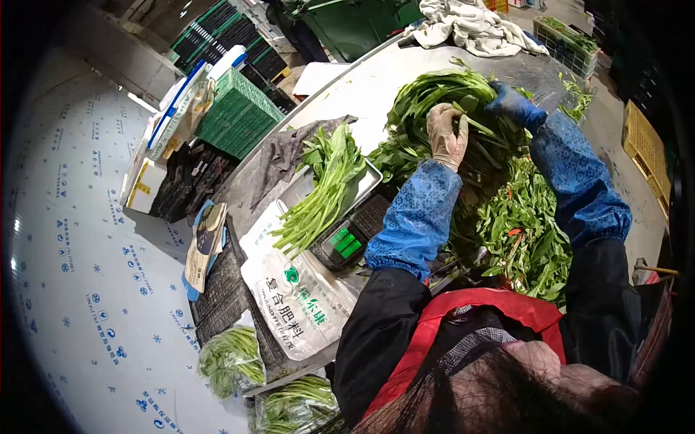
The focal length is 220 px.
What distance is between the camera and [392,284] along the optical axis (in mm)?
338

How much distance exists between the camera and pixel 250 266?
2.932 feet

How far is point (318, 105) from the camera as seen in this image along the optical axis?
1.061 m

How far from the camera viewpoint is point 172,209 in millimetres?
1310

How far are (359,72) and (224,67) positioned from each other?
44.92 inches

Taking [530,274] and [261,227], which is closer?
[530,274]

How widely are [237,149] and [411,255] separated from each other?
1424 millimetres

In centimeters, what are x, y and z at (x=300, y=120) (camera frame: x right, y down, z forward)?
(-24.5, -51.3, 108.4)

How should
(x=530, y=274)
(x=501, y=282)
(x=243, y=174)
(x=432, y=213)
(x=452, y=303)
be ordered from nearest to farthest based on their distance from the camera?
(x=452, y=303) < (x=432, y=213) < (x=530, y=274) < (x=501, y=282) < (x=243, y=174)

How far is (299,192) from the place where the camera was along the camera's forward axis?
768mm

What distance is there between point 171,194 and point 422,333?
5.544 feet

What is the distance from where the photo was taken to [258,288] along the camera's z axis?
82.0 cm

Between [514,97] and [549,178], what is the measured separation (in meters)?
0.152

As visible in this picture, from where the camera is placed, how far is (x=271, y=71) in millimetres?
2535

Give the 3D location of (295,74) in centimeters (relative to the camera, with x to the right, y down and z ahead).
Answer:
(-76.3, -209.2, 271.4)

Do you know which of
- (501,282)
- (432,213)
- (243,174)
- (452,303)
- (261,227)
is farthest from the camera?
(243,174)

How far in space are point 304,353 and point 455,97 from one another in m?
0.881

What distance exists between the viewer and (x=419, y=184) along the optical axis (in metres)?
0.391

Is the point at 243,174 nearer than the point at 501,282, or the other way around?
the point at 501,282

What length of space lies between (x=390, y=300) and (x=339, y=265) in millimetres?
441

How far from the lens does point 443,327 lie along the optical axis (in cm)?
25.3

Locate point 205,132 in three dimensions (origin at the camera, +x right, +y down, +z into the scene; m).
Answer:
(-0.888, -0.527, 1.115)
